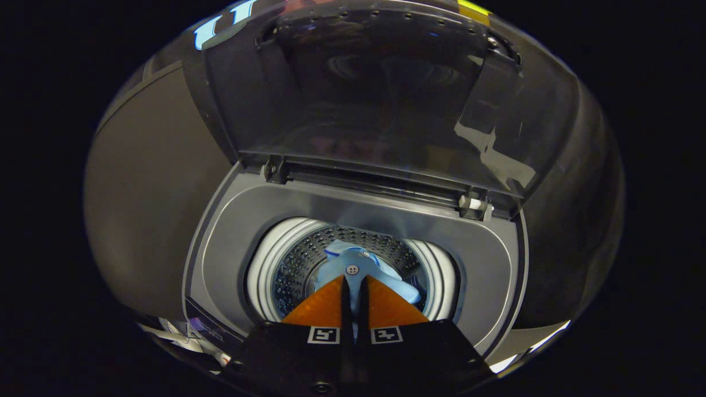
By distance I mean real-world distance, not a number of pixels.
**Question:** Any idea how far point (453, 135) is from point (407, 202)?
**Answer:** Approximately 0.112 m.

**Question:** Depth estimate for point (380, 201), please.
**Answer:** Approximately 0.231 m.

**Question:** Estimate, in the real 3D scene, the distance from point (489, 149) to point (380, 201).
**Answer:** Approximately 0.152 m.

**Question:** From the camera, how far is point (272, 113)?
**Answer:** Approximately 0.179 m.

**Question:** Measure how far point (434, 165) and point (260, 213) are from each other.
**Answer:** Approximately 0.270 m.

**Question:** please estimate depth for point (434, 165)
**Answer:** Approximately 0.189 m.

